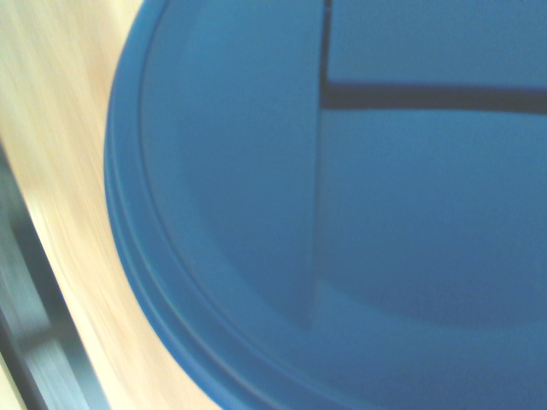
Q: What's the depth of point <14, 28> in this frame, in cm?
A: I'd say 52.4 cm.
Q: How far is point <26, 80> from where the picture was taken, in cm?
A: Maybe 52.9 cm.
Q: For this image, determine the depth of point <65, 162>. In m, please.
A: About 0.531 m.
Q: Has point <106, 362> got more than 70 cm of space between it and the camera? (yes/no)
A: No.
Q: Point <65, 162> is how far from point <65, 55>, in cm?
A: Estimated: 10.8 cm.
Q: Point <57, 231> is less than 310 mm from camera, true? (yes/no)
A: No.
